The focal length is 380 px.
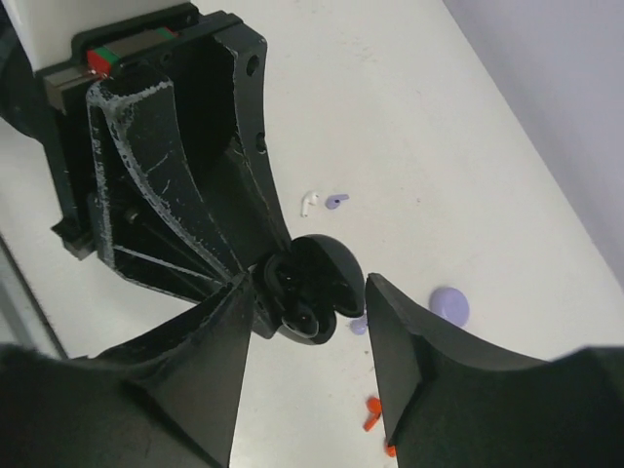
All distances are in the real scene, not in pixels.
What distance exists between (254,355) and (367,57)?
426mm

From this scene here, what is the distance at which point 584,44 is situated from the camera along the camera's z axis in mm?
539

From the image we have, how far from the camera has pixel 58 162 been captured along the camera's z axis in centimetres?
13.1

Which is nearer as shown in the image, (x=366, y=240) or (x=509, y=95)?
(x=366, y=240)

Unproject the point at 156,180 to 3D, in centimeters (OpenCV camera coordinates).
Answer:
(-5.1, -1.8, 12.3)

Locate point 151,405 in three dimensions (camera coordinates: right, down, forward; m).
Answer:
(-0.024, 0.025, 0.056)

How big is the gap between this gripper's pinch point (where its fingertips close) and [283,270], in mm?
21

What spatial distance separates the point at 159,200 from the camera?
0.126 m

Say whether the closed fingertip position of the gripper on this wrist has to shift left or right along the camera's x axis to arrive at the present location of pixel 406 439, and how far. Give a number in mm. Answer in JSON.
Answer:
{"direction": "right", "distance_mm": 23}

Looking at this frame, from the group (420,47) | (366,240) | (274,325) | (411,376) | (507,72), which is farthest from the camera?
(507,72)

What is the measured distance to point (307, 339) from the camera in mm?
177

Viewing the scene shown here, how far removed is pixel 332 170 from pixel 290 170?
5.5 centimetres

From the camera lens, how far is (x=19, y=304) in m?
0.299

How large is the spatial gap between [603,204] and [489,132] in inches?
8.67

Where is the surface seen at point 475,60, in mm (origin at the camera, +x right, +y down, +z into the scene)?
(272, -296, 633)

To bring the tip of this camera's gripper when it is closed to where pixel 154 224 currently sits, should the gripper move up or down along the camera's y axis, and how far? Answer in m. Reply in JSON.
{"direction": "up", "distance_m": 0.023}

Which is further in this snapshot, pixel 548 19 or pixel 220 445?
pixel 548 19

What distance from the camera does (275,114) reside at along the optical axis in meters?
0.445

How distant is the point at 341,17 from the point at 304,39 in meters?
0.084

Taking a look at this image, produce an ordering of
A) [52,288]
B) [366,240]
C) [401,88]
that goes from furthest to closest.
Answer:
[401,88] → [366,240] → [52,288]

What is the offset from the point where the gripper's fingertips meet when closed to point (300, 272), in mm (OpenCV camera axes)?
(-4, -2, 21)

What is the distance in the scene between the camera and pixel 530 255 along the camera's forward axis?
55.2cm

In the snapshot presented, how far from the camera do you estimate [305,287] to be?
0.560 ft

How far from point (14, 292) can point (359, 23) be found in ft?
1.731

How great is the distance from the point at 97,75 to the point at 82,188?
1.96 inches

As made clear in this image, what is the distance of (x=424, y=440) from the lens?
7.5cm

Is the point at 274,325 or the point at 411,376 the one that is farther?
the point at 274,325
